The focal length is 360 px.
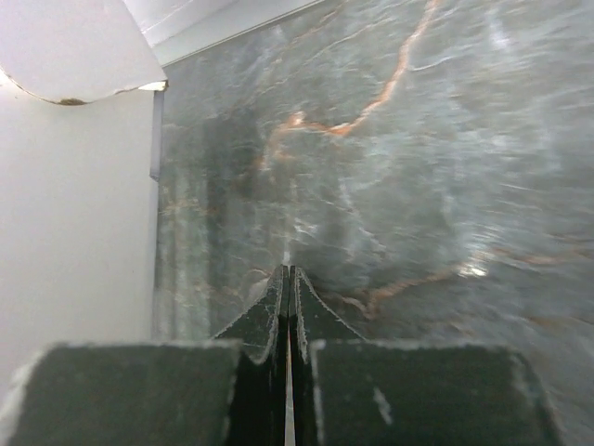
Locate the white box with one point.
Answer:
[74,203]

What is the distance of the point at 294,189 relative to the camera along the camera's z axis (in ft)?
0.51

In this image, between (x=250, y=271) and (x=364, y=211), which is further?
(x=250, y=271)

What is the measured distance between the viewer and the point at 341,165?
13.7 centimetres

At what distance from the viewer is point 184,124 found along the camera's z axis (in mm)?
238

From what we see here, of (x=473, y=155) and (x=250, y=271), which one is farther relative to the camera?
(x=250, y=271)

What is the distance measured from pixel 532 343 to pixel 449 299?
0.074 feet

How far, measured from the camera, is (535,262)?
89 millimetres

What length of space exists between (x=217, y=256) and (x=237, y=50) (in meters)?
0.11

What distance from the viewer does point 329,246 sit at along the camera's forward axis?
142 mm

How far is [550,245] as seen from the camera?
0.285ft

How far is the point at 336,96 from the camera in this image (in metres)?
0.14

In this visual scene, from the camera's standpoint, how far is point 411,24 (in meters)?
0.11

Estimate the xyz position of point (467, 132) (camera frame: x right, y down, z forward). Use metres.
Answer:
(0.048, -0.026, 0.102)

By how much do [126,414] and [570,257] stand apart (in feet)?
0.31

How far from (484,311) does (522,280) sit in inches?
0.53

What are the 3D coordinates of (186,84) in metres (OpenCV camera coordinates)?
(-0.071, -0.091, 0.235)

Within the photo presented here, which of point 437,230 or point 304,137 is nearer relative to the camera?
point 437,230
